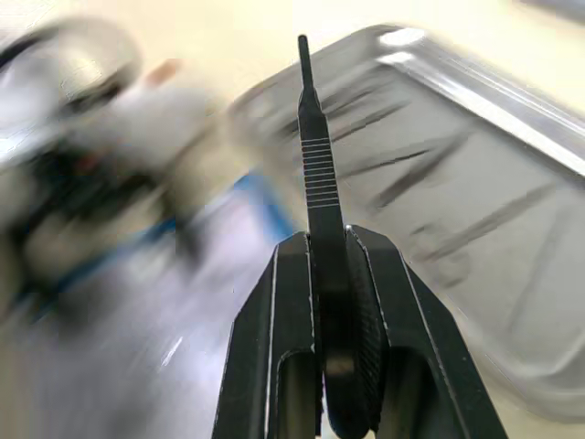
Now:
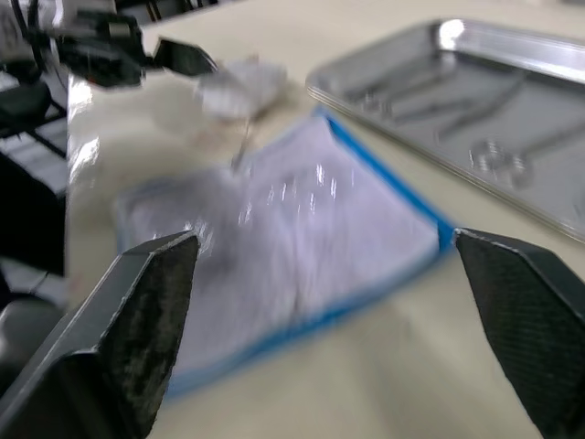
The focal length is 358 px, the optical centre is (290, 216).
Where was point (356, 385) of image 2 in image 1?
out of view
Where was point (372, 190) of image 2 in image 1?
hidden
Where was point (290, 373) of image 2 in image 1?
out of view
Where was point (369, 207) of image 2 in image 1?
hidden
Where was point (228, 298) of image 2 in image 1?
[169, 394]
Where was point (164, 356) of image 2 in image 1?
on the gripper
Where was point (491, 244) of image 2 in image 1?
on the gripper
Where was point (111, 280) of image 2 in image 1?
on the gripper
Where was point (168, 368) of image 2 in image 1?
on the gripper
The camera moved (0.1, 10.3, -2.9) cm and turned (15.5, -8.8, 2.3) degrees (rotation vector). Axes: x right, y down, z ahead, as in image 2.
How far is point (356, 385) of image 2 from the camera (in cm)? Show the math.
Match in image 1: out of view, so can't triangulate
Estimated depth ≈ 15.3 cm
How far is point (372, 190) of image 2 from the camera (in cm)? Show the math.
Match in image 1: hidden, so can't triangulate
Estimated depth ≈ 23.6 cm
